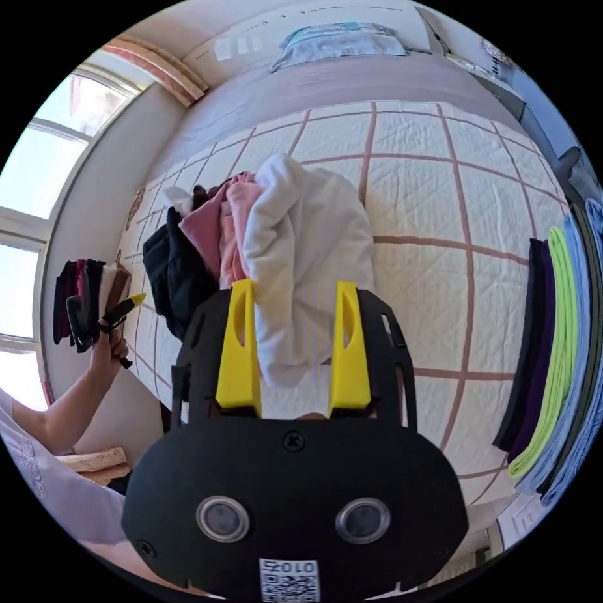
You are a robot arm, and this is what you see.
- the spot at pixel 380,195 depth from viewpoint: 249 mm
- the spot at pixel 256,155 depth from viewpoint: 364 mm
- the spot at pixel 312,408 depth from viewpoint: 246 mm
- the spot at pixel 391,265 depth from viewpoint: 234 mm
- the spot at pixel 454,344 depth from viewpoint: 190 mm
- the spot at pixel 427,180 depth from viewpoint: 222 mm
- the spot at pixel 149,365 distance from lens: 426 mm
